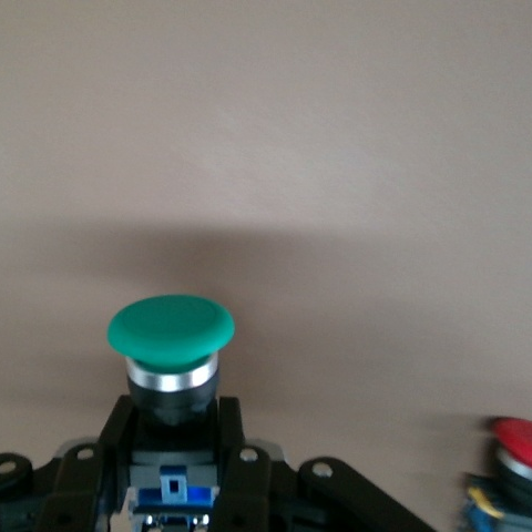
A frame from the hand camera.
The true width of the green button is 1.6 inches.
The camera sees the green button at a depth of 5.4 inches.
